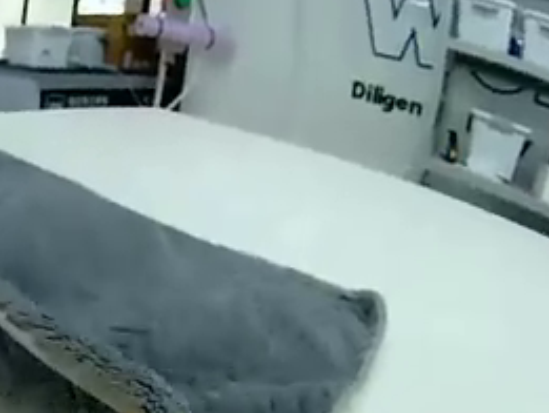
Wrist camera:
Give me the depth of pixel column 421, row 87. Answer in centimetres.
251.1 centimetres
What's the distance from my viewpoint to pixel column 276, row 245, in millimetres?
461 millimetres
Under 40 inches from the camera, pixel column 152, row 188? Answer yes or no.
yes
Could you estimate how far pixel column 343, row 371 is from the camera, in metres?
0.267 metres
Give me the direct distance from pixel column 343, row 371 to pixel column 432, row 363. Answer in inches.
3.6 inches
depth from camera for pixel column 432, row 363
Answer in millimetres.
313 millimetres
